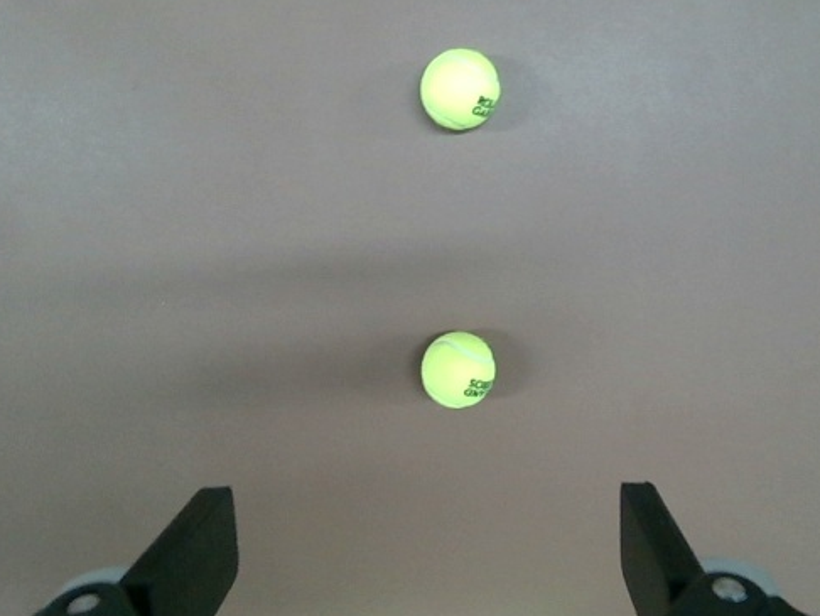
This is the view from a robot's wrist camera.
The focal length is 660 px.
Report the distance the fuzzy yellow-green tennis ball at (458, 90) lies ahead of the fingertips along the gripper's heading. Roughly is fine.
0.40 metres
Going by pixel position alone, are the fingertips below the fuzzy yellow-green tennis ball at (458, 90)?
Yes
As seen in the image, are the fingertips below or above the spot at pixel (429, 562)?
Above
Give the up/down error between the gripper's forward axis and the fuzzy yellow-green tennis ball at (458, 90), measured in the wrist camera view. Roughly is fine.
Up by 0.15 metres
